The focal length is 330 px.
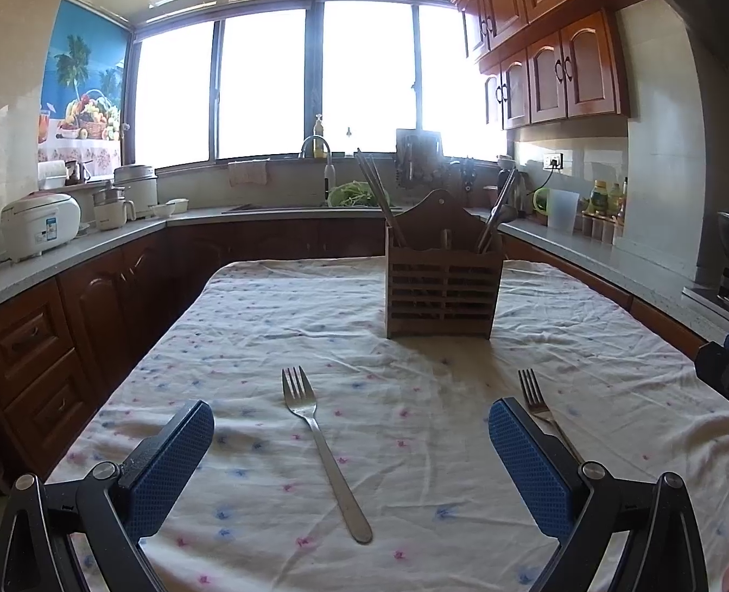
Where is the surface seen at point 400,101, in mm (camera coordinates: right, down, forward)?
(239, -1232, 1861)

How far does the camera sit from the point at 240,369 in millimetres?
337

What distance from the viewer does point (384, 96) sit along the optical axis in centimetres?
184.9

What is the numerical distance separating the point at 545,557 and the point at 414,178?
1.735 meters

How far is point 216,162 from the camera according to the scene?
73.56 inches

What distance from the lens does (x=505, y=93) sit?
4.767 feet

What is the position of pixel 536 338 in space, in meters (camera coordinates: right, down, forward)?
(0.238, 0.057, 0.417)

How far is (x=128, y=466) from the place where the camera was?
5.8 cm

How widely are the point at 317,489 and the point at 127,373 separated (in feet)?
3.856

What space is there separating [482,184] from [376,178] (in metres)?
1.582

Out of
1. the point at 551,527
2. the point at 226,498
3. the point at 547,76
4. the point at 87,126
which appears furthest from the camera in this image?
the point at 87,126

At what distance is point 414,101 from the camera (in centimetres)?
186.5

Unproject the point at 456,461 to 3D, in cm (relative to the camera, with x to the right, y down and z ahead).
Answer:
(7.2, 12.6, 22.8)

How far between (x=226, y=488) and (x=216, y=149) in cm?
218.1

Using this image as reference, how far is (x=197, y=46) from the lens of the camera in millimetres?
1595

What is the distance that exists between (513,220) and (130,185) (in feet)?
6.143

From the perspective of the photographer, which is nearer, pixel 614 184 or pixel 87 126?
pixel 614 184

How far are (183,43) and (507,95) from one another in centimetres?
211.8

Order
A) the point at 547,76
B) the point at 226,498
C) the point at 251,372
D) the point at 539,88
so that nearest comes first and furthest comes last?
the point at 226,498 < the point at 251,372 < the point at 547,76 < the point at 539,88

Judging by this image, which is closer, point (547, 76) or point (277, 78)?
point (547, 76)

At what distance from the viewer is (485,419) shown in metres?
0.272

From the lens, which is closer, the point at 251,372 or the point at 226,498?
the point at 226,498

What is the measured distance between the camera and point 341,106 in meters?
1.849
